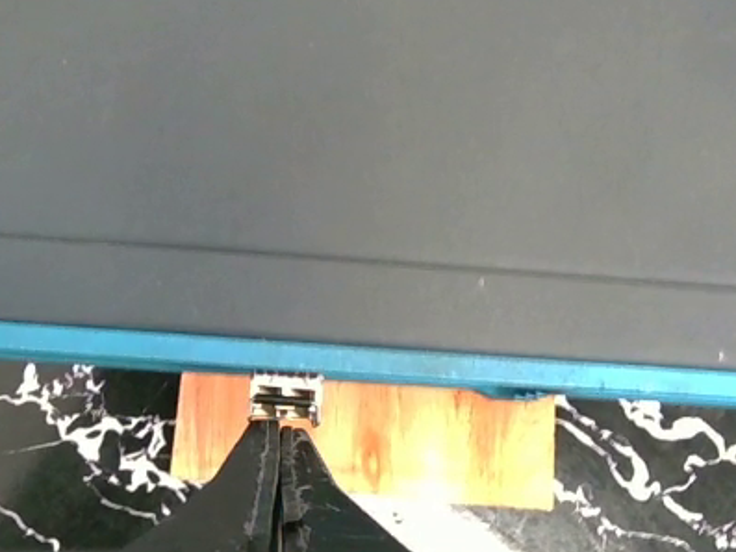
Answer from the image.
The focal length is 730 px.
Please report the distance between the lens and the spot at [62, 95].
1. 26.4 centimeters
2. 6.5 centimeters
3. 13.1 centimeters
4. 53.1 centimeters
3

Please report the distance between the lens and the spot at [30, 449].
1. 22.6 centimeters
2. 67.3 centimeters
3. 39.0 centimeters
3

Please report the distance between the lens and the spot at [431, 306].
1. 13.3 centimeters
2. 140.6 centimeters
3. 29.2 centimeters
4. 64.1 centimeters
1

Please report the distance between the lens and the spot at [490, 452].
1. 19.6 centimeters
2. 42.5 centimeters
2

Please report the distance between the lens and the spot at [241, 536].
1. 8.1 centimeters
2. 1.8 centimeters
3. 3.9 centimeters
1

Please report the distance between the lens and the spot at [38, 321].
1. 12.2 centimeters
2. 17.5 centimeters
1

